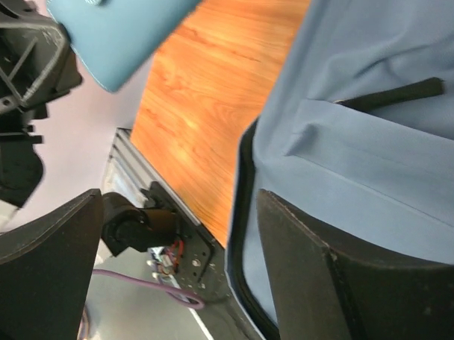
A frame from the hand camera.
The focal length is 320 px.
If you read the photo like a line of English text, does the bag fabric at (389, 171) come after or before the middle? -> After.
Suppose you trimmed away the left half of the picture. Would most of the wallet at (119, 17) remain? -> No.
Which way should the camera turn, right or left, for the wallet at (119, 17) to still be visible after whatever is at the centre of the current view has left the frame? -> Left.
